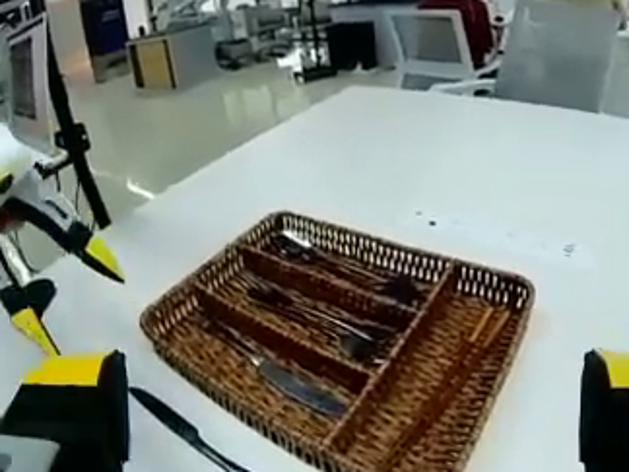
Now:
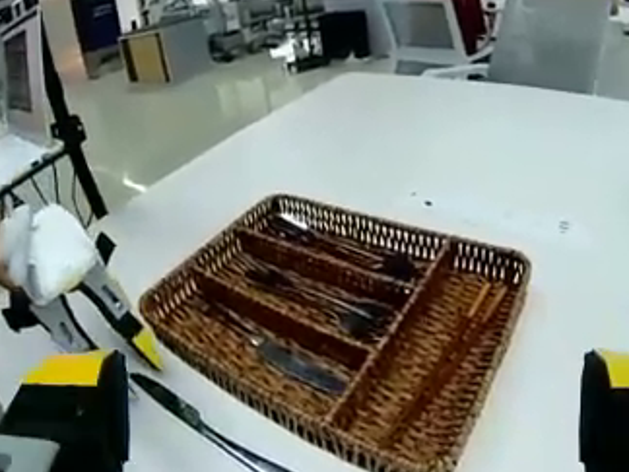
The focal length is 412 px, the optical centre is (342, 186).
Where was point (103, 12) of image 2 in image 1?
[111, 17]
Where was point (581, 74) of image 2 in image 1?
[589, 91]
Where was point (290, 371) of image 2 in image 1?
[290, 392]
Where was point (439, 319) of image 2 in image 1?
[441, 343]
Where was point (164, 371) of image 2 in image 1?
[163, 388]
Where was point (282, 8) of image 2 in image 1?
[290, 18]
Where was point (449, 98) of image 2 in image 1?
[455, 113]
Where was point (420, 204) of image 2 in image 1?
[424, 225]
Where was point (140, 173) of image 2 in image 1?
[145, 179]
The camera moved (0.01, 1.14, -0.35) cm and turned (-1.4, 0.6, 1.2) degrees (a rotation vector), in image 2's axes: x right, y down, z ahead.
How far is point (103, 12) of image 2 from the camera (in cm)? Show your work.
Match in image 1: (111, 17)
Lens distortion: too large to triangulate
Depth by eye ≈ 512.2 cm
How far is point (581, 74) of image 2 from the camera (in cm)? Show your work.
Match in image 1: (589, 91)
Lens distortion: too large to triangulate
Depth by eye ≈ 114.9 cm
